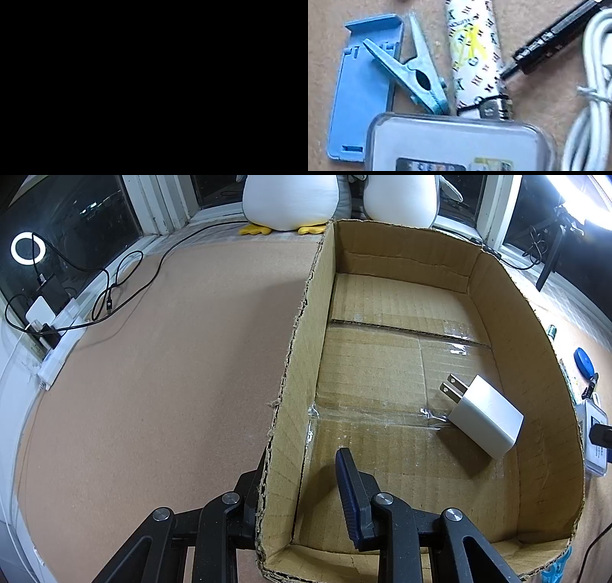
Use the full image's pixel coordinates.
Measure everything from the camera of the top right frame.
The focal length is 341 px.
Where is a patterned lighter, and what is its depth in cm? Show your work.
Pixel: (474, 42)
Edges: (450, 51), (499, 44)
Size in pixels = √((499 - 450)² + (51 - 44)²) = 49 px
Real size ≈ 2.3 cm
Depth = focal length · real size / size in pixels = 341 · 2.3 / 49 = 16.0 cm
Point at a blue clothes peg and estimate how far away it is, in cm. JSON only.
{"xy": [413, 76], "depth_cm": 15.1}
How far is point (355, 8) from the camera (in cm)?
19.7
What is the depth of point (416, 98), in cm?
15.0
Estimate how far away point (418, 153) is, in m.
0.12
